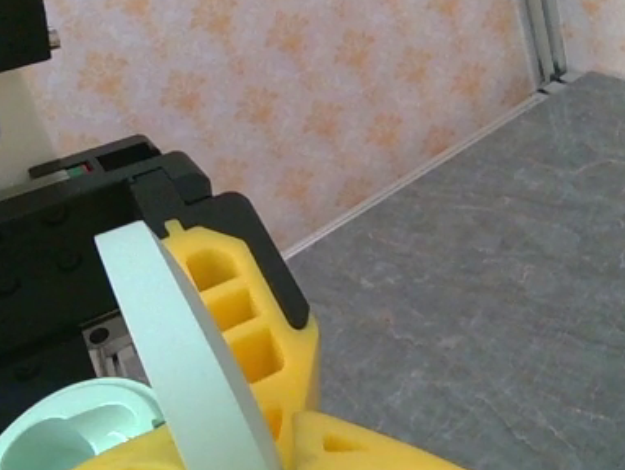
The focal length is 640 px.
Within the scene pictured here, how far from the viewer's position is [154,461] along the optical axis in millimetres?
75

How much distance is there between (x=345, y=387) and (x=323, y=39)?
16.47 inches

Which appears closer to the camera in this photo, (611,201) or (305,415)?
(305,415)

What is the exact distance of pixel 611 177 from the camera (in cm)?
68.3

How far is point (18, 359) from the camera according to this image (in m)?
0.16

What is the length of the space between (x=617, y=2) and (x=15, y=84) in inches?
31.20

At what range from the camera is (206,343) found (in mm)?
75

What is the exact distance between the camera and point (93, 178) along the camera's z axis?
160 mm

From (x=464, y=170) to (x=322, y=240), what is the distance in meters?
0.19

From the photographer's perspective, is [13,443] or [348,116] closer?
[13,443]

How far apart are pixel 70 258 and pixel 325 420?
0.09 m

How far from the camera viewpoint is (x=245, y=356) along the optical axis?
124mm

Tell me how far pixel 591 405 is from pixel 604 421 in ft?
0.06

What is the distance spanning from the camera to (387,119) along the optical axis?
0.86 meters

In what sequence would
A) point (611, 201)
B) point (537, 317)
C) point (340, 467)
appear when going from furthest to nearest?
point (611, 201)
point (537, 317)
point (340, 467)

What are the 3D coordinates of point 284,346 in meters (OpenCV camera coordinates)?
(-0.005, 0.021, 0.122)

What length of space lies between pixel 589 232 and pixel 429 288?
16.2 cm

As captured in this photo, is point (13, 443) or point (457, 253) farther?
point (457, 253)

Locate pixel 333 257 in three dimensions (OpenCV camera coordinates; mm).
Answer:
(24, 25, 753)

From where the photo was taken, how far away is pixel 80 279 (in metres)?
0.16

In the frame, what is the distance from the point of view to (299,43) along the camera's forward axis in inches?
30.01

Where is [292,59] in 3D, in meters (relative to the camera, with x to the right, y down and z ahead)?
(-0.024, -0.214, 0.768)

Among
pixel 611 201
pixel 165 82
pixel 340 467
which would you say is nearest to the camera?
pixel 340 467
